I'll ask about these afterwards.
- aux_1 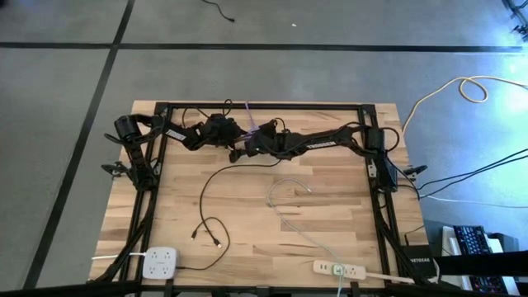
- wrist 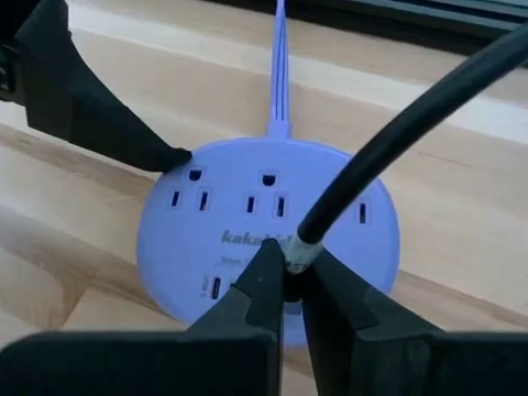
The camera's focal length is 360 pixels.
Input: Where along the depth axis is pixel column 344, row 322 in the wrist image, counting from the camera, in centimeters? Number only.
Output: 6.3
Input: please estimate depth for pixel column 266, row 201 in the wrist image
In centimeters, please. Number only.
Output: 14.1
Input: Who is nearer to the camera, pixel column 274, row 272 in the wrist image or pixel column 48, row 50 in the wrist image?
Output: pixel column 274, row 272 in the wrist image
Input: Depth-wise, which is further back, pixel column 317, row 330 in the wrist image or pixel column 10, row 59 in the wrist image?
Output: pixel column 10, row 59 in the wrist image
